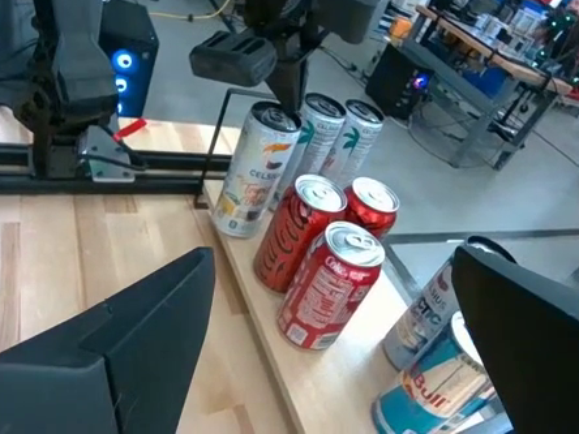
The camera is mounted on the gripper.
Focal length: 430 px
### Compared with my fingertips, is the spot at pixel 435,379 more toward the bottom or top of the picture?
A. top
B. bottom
B. bottom

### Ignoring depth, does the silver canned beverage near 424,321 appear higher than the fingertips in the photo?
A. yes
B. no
B. no

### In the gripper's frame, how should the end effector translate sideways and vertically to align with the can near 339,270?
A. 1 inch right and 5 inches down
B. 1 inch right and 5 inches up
A. 1 inch right and 5 inches down

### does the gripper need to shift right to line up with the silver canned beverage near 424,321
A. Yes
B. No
A. Yes

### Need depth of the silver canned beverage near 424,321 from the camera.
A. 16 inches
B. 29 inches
A. 16 inches

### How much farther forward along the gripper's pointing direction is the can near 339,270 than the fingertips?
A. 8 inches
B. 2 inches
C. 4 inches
A. 8 inches

